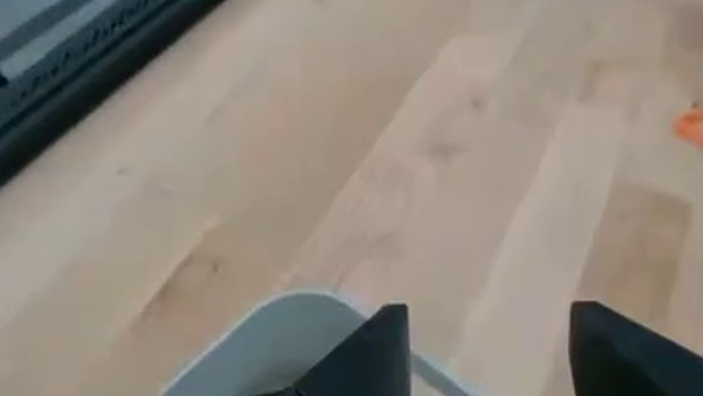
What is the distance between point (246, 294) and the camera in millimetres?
320

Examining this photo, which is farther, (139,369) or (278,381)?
(139,369)

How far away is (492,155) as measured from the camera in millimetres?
381

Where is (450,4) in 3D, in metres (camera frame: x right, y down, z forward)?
(0.075, -0.145, 0.478)

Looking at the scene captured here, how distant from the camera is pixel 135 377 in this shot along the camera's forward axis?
0.964 feet

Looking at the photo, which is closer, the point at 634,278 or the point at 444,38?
the point at 634,278

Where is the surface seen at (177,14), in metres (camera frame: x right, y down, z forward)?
(-0.112, -0.120, 0.438)

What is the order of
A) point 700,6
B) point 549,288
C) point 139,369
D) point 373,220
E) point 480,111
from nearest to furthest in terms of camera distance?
point 139,369 < point 549,288 < point 373,220 < point 480,111 < point 700,6

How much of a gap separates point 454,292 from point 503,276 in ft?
0.094

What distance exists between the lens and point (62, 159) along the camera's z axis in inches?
14.76

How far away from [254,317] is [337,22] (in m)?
0.289

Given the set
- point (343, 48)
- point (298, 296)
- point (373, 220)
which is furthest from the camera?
point (343, 48)

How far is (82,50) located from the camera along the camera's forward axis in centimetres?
41.4

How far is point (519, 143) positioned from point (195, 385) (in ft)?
0.822

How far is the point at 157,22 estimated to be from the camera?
430mm

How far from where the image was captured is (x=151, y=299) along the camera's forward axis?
0.318m

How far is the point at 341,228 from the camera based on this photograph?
1.136 ft

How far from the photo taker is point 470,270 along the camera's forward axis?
32.9 centimetres

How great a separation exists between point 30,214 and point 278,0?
226 millimetres

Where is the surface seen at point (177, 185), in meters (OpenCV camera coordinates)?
(-0.094, -0.007, 0.365)

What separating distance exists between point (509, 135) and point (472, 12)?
0.417ft

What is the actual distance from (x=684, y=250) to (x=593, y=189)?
6.1 cm
